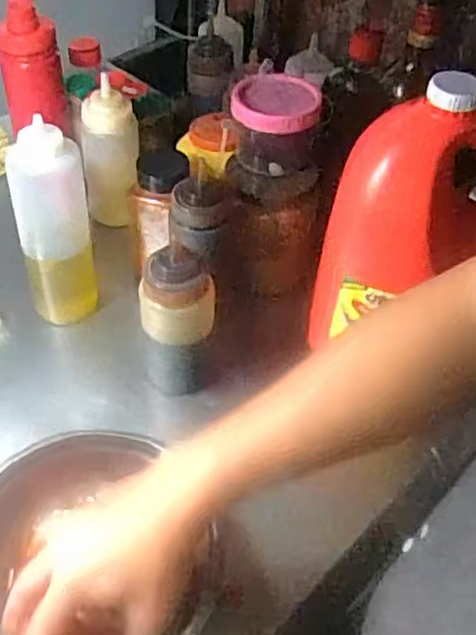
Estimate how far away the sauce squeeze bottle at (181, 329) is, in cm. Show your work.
Edges: (177, 246), (177, 395)
Actual size ≈ 13.8 cm
Apparent size = 395 - 246 = 149 px
Focal length ≈ 700 px
Distance from the camera = focal length * actual size / apparent size = 700 * 13.8 / 149 = 64.8 cm
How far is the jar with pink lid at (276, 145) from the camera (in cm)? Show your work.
Edges: (276, 72), (276, 200)
Actual size ≈ 13.0 cm
Apparent size = 200 - 72 = 128 px
Distance from the camera = focal length * actual size / apparent size = 700 * 13.0 / 128 = 71.1 cm
